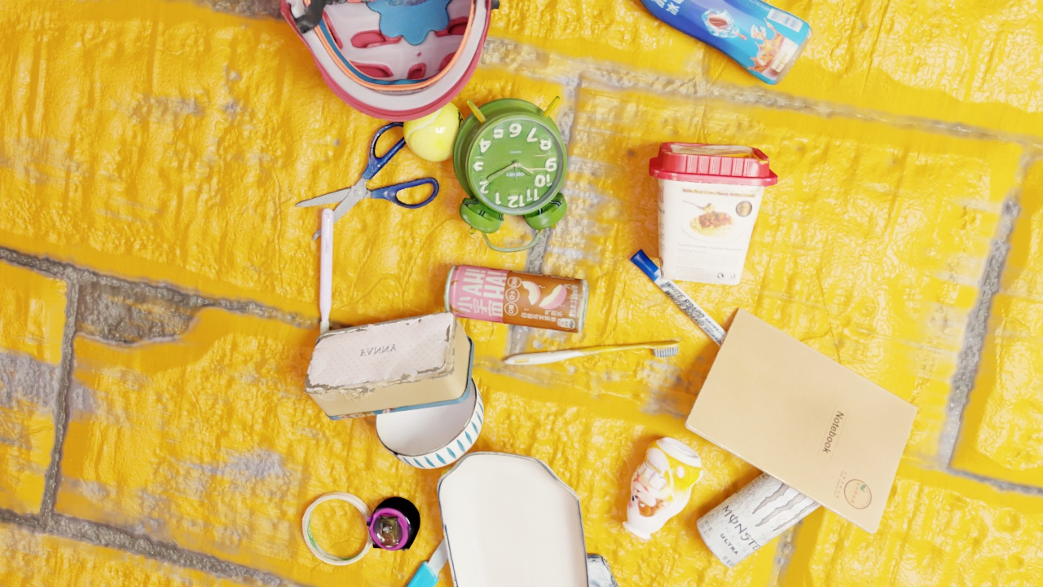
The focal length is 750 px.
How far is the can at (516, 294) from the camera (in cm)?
79.3
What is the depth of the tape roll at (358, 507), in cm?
87.7
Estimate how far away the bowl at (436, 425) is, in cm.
80.6
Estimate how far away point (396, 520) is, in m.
0.833
